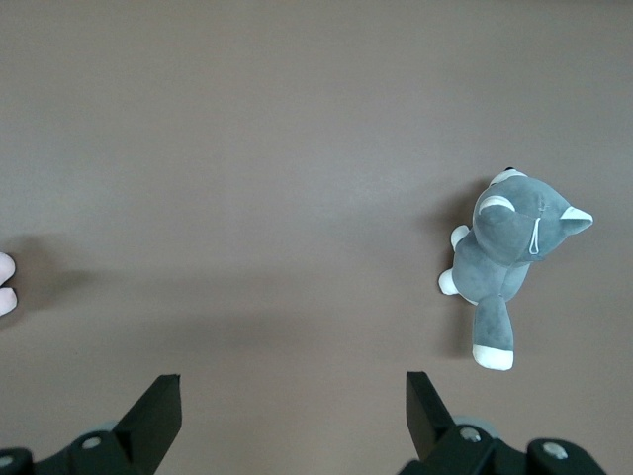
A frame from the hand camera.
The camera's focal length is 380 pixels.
The lateral offset of the toy at [521, 218] from the gripper fingertips is 25.8 centimetres right.
The gripper's vertical error to the toy at [521, 218], expressed in its own frame, is 5.0 centimetres up.
The along-axis distance from the fingertips to the toy at [521, 218] works out to 30.1 centimetres.
